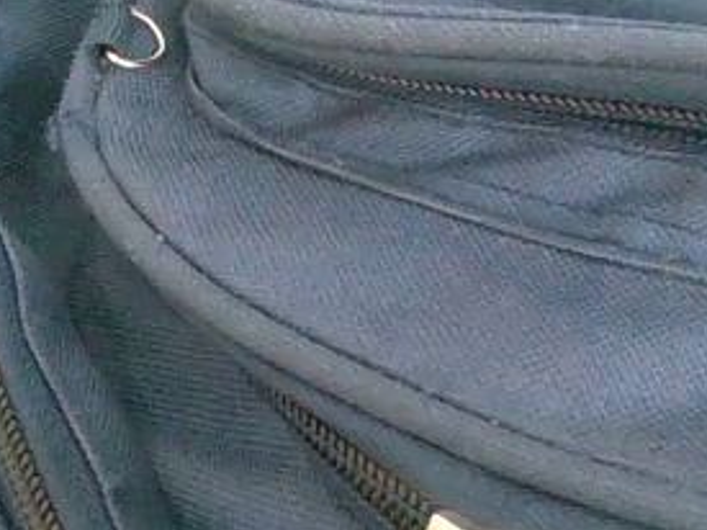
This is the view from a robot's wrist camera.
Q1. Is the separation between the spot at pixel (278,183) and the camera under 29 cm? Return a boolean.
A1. True

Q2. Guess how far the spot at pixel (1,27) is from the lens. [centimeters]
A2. 15.9 cm.

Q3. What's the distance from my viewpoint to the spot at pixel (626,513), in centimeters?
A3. 10.3 cm.

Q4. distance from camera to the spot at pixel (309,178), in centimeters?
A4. 13.0 cm.

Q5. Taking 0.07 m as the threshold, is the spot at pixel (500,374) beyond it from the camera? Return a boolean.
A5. True

